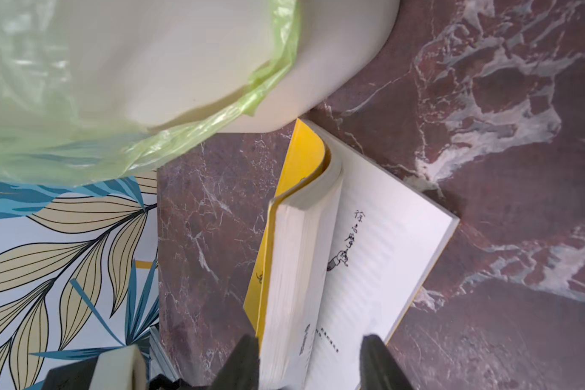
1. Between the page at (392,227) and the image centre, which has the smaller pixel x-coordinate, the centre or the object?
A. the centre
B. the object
A
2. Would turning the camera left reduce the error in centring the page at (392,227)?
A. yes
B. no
B
